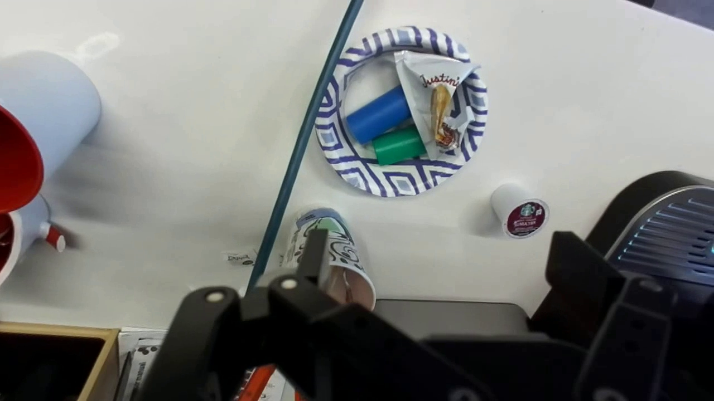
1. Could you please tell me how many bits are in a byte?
Eight bits
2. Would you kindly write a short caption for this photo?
A robot gripper hovers over a white table holding a patterned plate with a snack packet, a coffee pod and some cups.
3. Can you tell how far the cup near <346, 245> is from the camera in mm? Use a full sentence.
The camera is separated from the cup near <346, 245> by 363mm.
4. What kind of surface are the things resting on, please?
A white tabletop
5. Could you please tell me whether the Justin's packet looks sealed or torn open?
It looks sealed
6. Determine the distance from the patterned plate near <401, 180> to the cup near <346, 245>. (in mm) Use a full sentence.
The patterned plate near <401, 180> and the cup near <346, 245> sit about 82mm from each other.
